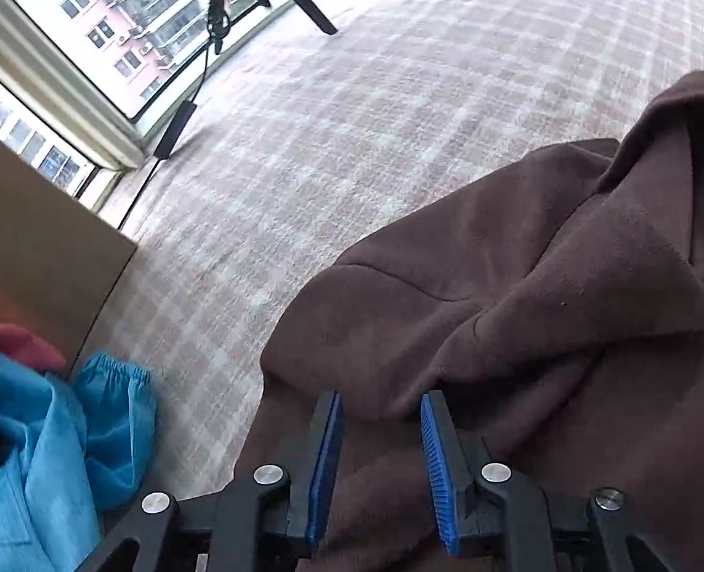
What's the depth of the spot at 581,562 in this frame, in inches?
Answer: Looks like 2.0 inches.
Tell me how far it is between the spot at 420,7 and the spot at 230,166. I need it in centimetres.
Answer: About 26.1 centimetres, straight-line.
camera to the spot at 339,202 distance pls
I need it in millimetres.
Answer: It's about 245 millimetres away.
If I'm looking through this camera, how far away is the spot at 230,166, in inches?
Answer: Somewhere near 11.9 inches.
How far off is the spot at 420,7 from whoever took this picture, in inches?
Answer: It's roughly 12.7 inches from the lens.
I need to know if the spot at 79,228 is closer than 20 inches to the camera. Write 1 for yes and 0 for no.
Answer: 1
